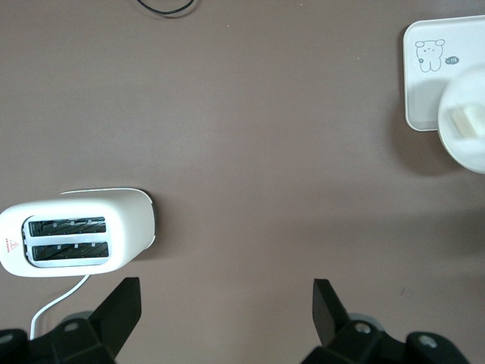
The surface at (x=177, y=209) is zero centimetres above the table.
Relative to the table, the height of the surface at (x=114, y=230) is fifteen centimetres.
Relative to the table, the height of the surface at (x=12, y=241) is sixteen centimetres.
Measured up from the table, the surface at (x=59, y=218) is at fourteen centimetres.
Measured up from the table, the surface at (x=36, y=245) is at fourteen centimetres.
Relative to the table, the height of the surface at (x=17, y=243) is sixteen centimetres.
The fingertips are forty-seven centimetres off the table.
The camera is sixty-three centimetres above the table.
